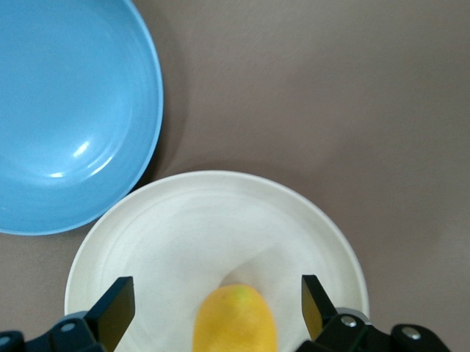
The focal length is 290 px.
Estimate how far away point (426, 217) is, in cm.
23.6
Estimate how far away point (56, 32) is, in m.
0.20
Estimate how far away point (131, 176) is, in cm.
20.4
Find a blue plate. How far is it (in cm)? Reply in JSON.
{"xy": [82, 87], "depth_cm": 21.2}
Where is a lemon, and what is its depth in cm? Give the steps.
Location: (233, 318)
Endpoints: (196, 318), (272, 318)
Size in the image = 272 - 196 = 76 px
True size ~ 5.8 cm
Distance from the camera = focal length * true size / size in the image = 290 * 5.8 / 76 = 22.1 cm
